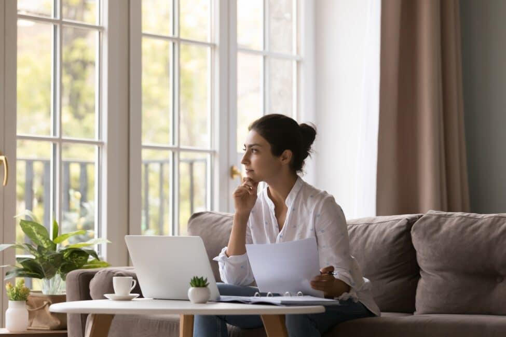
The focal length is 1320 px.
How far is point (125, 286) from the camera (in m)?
3.535
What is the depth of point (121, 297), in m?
3.563
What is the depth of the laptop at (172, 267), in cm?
352.5
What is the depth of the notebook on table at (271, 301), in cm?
328.5
